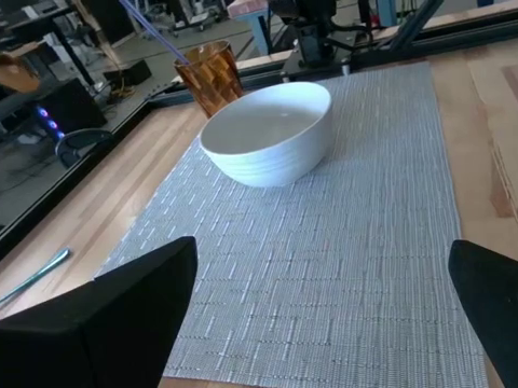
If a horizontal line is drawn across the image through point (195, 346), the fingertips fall above it.
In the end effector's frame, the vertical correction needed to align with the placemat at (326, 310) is 120mm down.
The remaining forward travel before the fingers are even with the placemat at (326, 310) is 128mm.
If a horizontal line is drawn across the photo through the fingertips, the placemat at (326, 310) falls below it.
